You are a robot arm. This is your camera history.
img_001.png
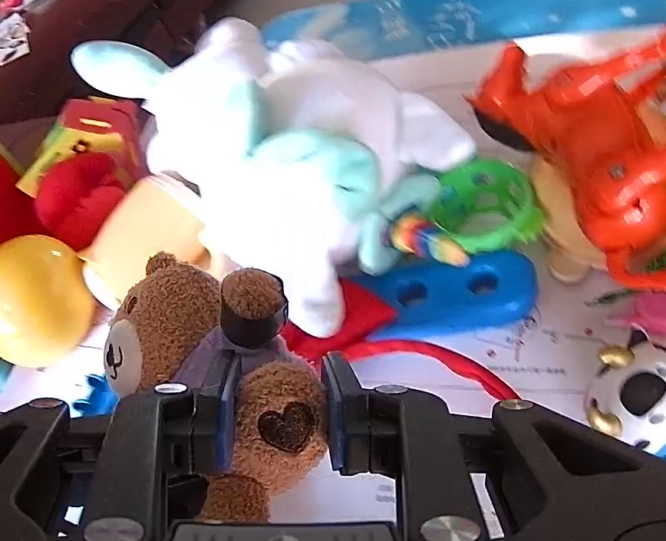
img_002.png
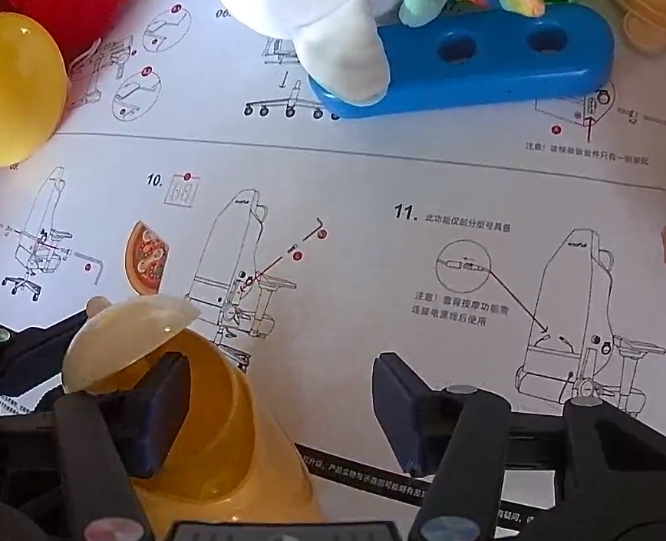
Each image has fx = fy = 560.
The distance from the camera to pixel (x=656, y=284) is 19 cm.
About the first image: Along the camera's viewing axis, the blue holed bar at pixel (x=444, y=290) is 31 cm out.
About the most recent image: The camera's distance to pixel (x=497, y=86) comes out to 22 cm.
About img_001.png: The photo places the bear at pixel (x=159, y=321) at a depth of 17 cm.
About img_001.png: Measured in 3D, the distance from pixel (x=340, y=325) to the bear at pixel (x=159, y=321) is 14 cm.
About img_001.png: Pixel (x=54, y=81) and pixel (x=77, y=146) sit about 91 cm from each other.
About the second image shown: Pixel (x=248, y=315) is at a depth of 25 cm.
